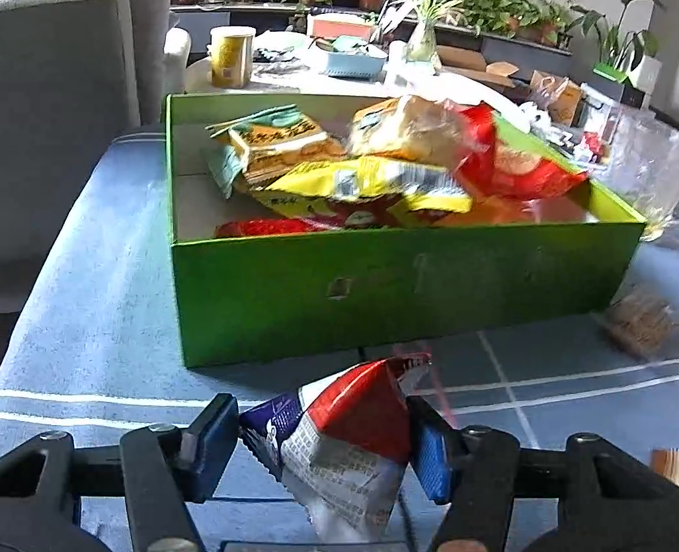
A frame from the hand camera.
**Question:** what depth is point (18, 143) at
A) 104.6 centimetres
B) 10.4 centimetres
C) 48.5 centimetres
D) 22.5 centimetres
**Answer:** C

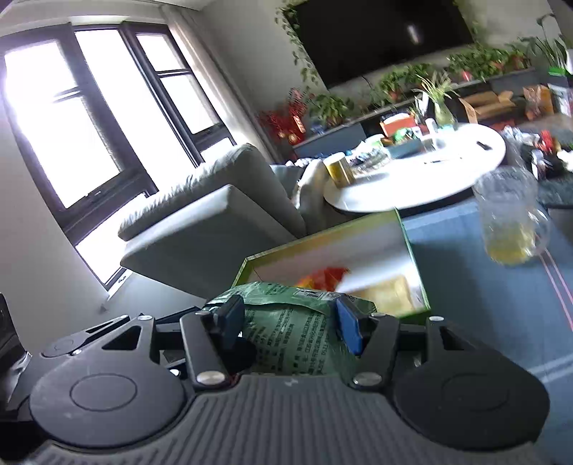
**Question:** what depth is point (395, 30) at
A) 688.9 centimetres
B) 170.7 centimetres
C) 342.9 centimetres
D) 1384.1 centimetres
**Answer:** B

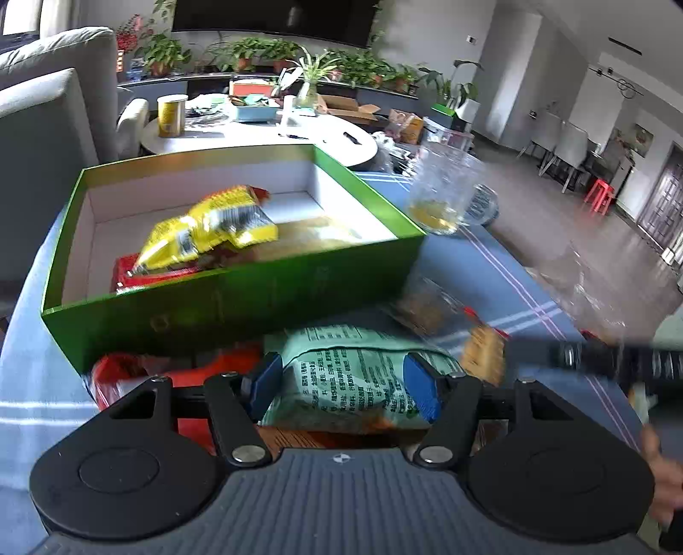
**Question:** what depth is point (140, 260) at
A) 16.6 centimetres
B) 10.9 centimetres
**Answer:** A

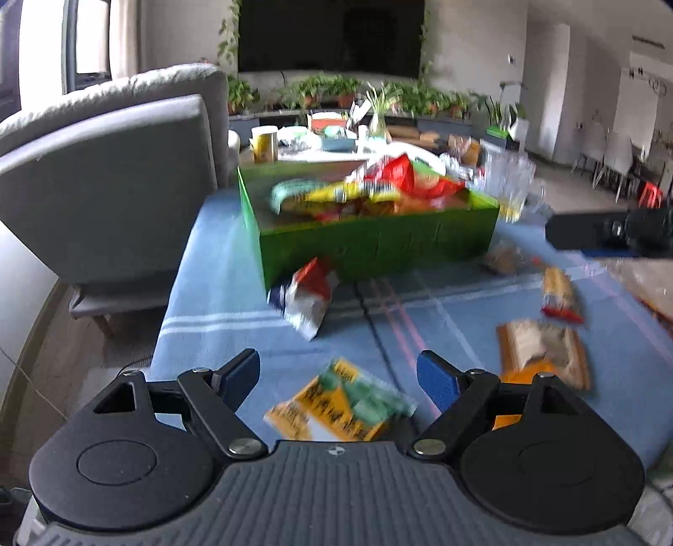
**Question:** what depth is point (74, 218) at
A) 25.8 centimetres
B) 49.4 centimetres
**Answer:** B

